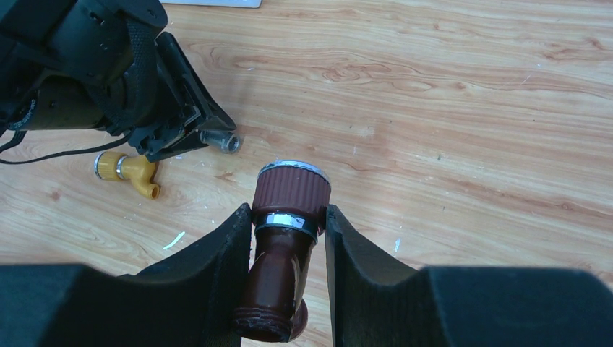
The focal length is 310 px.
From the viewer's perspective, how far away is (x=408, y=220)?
1.074 feet

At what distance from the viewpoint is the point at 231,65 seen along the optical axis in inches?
16.74

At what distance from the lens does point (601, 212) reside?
29.2 cm

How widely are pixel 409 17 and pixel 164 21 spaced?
0.304 metres

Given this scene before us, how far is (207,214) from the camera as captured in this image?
0.379 meters

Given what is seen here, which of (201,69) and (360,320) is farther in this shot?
(201,69)

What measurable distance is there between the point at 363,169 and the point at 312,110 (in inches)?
3.84

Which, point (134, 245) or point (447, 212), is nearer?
point (447, 212)

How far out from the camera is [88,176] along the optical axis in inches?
17.08

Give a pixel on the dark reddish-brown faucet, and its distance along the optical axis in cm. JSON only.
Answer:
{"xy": [285, 239], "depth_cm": 12.6}

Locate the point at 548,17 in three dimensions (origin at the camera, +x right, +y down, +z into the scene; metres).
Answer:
(0.276, -0.174, 0.347)

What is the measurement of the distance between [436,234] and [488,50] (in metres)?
0.220

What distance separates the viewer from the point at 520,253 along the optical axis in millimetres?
298

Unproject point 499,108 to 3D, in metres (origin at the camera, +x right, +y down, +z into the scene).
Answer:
(0.213, -0.068, 0.335)

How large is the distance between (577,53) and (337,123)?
267 mm

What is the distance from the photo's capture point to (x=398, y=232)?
1.072 ft

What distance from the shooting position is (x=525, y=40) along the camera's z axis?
34.6cm

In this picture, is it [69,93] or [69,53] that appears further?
[69,93]
